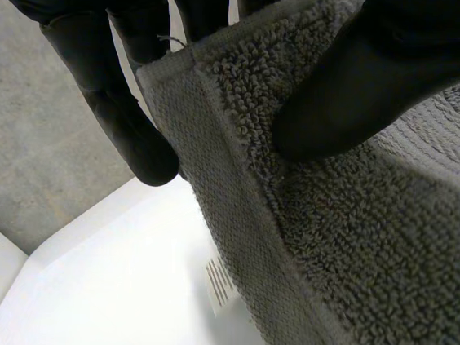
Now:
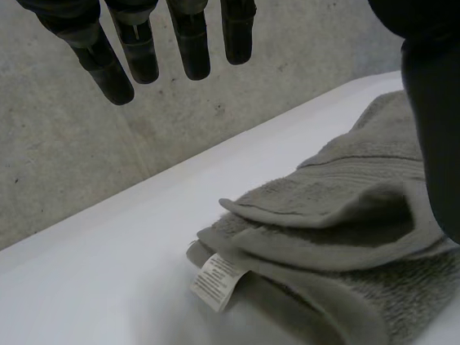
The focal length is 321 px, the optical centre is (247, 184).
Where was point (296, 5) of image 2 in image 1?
out of view
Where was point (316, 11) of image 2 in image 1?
out of view
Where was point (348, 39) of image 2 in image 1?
out of view
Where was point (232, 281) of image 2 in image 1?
moved
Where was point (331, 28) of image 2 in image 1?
out of view
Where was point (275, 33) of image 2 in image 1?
out of view
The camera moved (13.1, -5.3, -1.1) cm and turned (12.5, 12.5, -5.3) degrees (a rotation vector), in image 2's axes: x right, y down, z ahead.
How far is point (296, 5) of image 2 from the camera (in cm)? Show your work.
In image 1: out of view, so can't triangulate
Depth: about 79.9 cm
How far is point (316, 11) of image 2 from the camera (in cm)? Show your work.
In image 1: out of view, so can't triangulate
Depth: about 83.3 cm
